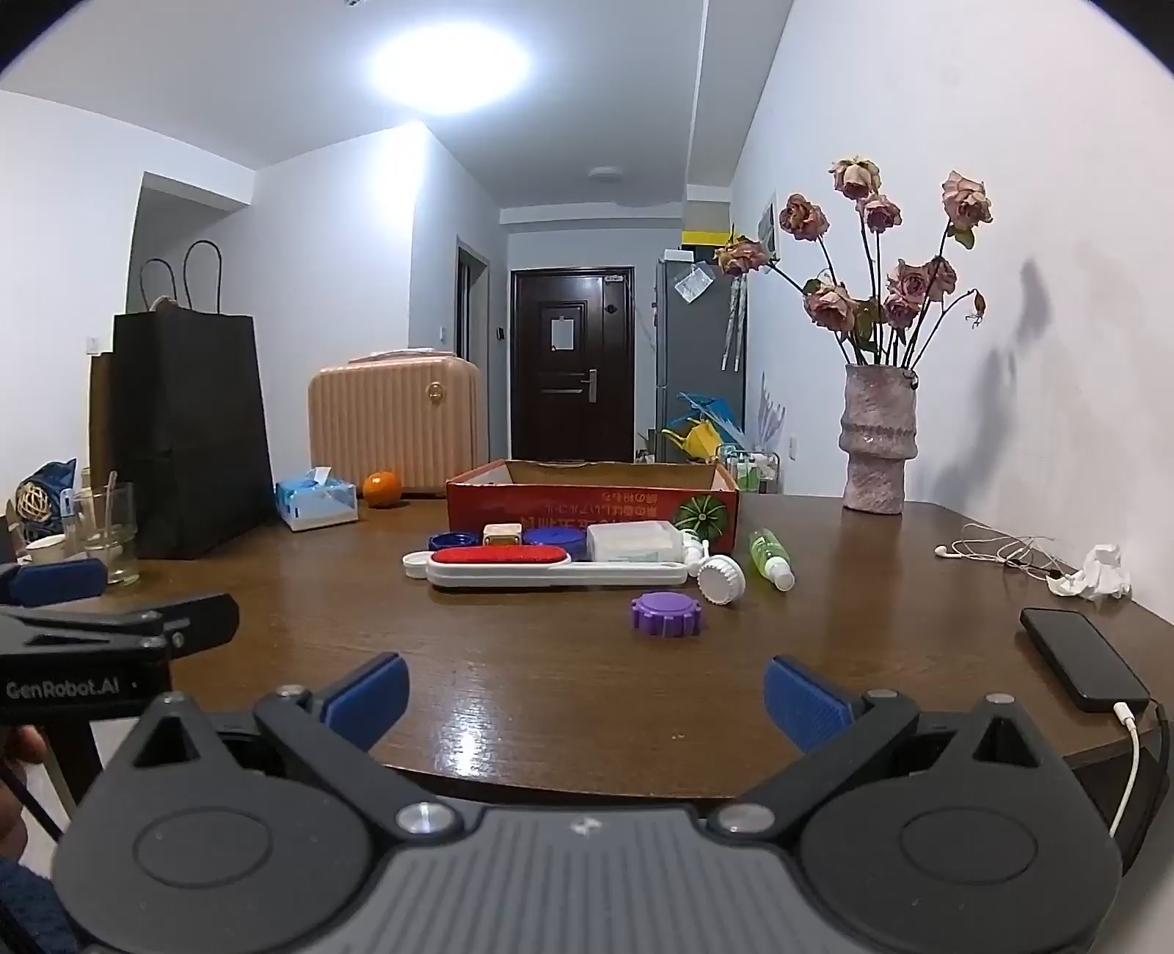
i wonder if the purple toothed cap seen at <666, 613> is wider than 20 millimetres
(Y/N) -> Y
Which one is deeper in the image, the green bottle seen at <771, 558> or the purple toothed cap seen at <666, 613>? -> the green bottle
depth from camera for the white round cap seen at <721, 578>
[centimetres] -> 43.4 centimetres
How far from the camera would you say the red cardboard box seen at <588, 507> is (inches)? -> 23.7 inches
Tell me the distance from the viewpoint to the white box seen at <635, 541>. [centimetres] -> 51.6 centimetres
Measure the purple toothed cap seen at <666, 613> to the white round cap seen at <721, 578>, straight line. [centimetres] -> 6.9 centimetres
